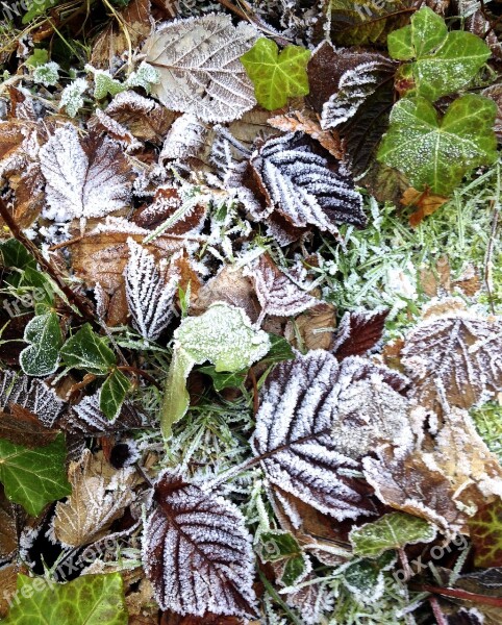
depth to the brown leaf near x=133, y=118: 21 inches
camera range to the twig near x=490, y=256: 19 inches
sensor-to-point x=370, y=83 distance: 20 inches
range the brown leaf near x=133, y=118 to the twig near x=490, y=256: 8 inches
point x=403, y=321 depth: 19 inches
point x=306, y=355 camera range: 19 inches
